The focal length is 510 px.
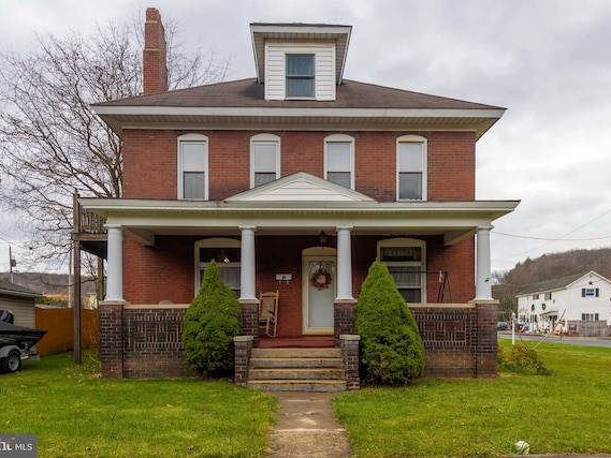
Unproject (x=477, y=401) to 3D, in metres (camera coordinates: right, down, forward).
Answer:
(2.75, 2.76, 8.18)

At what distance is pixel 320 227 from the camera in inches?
457

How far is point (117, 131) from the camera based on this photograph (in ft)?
45.2

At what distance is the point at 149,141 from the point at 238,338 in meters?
5.99

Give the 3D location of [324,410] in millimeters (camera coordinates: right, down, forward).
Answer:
(303, 2844, 8031)

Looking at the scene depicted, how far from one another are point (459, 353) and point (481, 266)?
6.38 feet

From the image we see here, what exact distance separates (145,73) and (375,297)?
10148 mm

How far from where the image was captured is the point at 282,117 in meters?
12.9

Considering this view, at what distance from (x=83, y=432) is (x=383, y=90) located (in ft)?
38.0

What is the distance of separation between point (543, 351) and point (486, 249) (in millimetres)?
12353

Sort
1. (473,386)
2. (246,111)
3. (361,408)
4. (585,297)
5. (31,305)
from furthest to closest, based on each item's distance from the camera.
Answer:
1. (585,297)
2. (31,305)
3. (246,111)
4. (473,386)
5. (361,408)

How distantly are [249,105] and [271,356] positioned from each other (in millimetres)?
6249

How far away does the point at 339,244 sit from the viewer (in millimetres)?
11210

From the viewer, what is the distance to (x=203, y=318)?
407 inches

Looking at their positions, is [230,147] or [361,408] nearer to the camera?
[361,408]

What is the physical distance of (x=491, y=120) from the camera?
13.0 metres

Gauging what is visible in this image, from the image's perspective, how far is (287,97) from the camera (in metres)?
13.7

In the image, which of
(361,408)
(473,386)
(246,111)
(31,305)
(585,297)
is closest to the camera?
(361,408)

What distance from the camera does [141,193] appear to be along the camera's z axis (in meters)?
13.1

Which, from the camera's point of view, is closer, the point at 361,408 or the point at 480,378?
the point at 361,408

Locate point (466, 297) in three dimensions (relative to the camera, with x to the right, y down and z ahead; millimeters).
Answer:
(4183, 1783, 13300)

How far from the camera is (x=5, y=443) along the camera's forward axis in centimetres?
581

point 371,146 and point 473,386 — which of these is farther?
point 371,146
